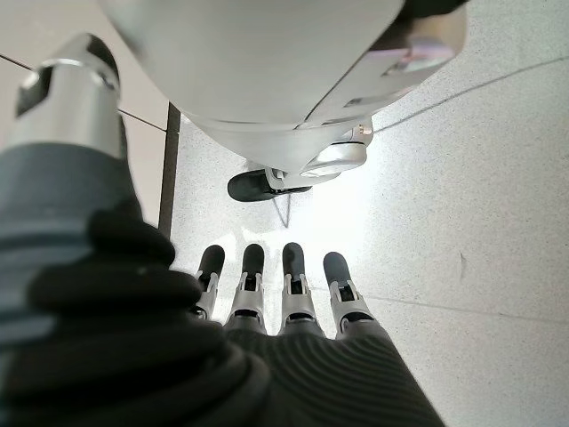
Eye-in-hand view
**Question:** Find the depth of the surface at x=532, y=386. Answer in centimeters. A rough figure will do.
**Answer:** Along the camera's viewing axis, the surface at x=532, y=386 is 56 cm out.

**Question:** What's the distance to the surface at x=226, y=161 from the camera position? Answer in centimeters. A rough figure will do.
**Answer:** The z-distance from the camera to the surface at x=226, y=161 is 62 cm.

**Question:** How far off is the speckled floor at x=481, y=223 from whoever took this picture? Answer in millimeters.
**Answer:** The camera is separated from the speckled floor at x=481, y=223 by 565 mm.

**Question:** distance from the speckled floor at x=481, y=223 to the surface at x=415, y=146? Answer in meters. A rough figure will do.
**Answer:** distance from the speckled floor at x=481, y=223 to the surface at x=415, y=146 is roughly 0.20 m

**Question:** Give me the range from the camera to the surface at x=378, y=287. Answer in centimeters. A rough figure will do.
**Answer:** The surface at x=378, y=287 has a depth from the camera of 58 cm.

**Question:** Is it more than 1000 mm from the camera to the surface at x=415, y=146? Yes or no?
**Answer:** No

